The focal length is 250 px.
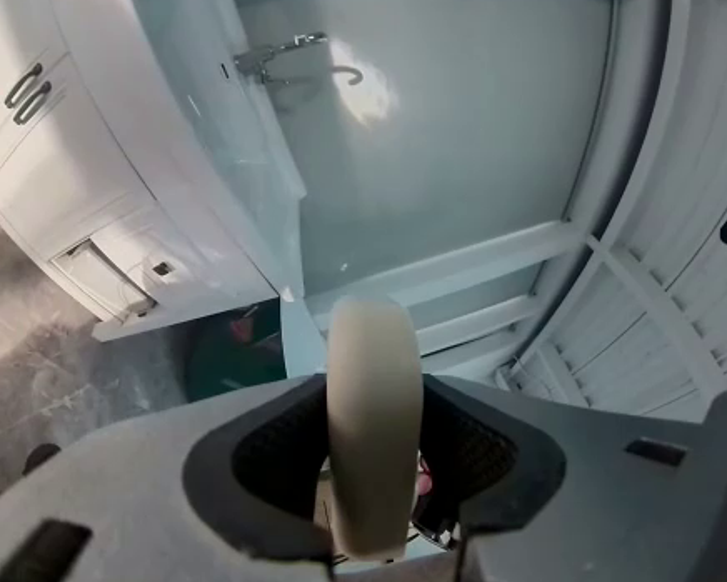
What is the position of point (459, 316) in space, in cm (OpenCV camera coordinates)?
(97.0, 27.0, 247.5)

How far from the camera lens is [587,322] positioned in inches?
80.60

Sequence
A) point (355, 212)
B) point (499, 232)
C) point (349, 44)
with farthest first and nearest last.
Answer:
point (499, 232) > point (355, 212) > point (349, 44)

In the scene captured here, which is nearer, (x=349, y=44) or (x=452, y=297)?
(x=349, y=44)

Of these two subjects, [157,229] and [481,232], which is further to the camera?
[481,232]

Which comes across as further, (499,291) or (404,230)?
(499,291)

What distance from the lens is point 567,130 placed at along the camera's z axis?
3.323ft

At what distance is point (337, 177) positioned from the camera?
1045 mm

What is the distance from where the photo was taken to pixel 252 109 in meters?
0.570

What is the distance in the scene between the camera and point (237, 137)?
0.606 meters

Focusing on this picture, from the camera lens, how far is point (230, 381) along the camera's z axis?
96.6 cm

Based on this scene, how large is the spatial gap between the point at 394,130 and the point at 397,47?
1.097 feet

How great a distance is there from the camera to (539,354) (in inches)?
110.17

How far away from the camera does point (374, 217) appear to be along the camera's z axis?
1272mm

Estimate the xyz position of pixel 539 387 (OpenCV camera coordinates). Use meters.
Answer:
(2.528, 1.491, 3.169)

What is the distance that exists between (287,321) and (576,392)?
3.327m

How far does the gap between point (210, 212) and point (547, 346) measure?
3.603 meters

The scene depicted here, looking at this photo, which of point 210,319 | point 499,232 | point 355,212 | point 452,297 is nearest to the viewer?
point 210,319

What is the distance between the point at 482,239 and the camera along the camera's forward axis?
160.4 centimetres

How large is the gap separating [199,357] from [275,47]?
1.219 metres

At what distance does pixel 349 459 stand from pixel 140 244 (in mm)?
581

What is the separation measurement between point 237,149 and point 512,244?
1734 mm

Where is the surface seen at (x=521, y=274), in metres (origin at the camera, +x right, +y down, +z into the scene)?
(1.477, -0.124, 2.121)
